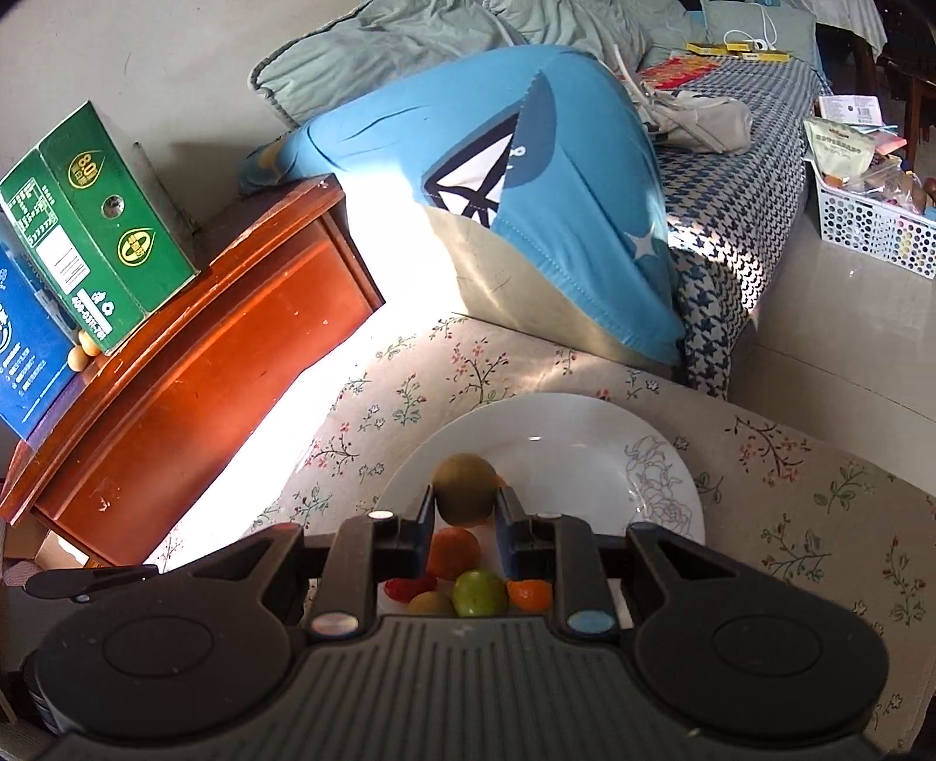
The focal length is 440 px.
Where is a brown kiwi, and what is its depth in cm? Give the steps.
Pixel: (466, 484)
Opposite edges: (458, 453), (474, 524)
Span in pixels = sqrt((474 - 458)^2 + (524 - 453)^2) = 73 px
Physical span ≈ 2.5 cm
Distance = focal length * physical span / span in pixels = 440 * 2.5 / 73 = 15.1 cm
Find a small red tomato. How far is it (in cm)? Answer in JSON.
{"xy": [401, 590], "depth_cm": 22.7}
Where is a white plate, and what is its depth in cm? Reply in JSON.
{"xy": [573, 455], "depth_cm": 26.0}
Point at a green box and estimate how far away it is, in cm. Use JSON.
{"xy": [112, 196], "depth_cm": 23.8}
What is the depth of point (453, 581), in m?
0.229
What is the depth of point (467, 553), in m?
0.226
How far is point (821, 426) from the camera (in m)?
0.505
